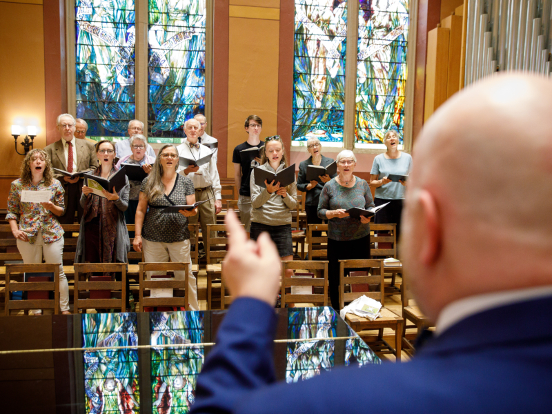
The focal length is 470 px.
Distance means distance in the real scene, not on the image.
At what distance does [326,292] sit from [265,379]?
3.27 m

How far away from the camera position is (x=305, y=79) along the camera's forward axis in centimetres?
916

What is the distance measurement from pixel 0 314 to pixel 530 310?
5.04 metres

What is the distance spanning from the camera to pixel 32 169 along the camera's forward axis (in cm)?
428

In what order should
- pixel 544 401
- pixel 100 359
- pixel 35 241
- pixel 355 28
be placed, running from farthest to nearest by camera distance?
pixel 355 28
pixel 35 241
pixel 100 359
pixel 544 401

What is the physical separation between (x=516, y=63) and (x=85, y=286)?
19.0 ft

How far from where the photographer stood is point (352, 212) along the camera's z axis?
4.20 metres

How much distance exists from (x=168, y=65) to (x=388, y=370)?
29.4 feet

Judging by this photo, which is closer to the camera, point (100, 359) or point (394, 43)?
point (100, 359)

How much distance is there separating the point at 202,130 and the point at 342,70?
4021 millimetres

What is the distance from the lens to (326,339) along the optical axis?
2691mm

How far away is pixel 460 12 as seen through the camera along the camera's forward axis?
28.0 ft

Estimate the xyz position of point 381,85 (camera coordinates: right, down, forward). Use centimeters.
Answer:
(209, -242, 936)

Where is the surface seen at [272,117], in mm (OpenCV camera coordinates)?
(-69, -1635, 8617)

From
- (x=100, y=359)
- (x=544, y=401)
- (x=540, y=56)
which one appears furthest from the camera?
(x=540, y=56)

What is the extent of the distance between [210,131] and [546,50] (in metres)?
5.36

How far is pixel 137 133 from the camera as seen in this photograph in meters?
6.01

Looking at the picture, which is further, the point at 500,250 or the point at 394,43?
the point at 394,43

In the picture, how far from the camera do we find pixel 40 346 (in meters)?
2.52

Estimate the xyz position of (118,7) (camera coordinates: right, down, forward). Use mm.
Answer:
(-2850, -3612, 8520)

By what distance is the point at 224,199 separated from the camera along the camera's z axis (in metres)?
7.81

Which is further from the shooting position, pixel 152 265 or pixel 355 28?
pixel 355 28

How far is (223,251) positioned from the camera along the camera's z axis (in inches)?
193
